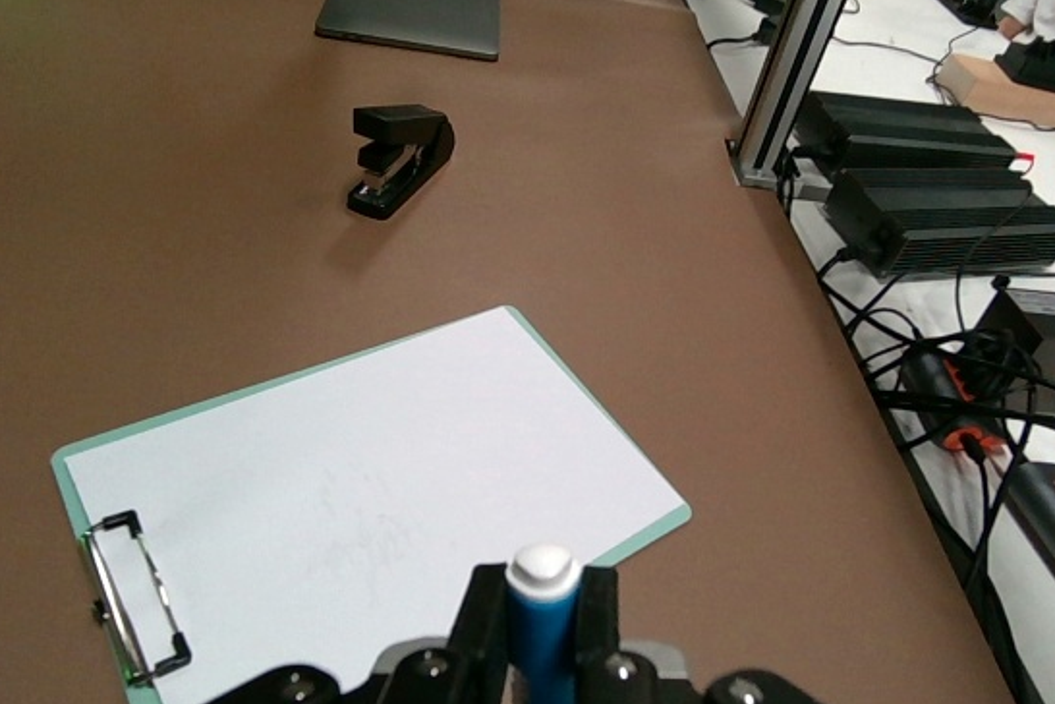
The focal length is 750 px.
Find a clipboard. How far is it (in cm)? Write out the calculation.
Location: (319, 505)
Endpoints: (114, 597), (624, 434)
Size in the image = sqrt((624 - 114)^2 + (597 - 434)^2) = 535 px
Physical size: about 30.3 cm
Depth = focal length * physical size / size in the image = 750 * 30.3 / 535 = 42.5 cm
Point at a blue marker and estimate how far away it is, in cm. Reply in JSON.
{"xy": [543, 573], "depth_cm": 14.6}
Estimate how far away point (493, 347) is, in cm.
55.1
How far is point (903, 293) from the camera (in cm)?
72.6
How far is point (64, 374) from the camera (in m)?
0.46
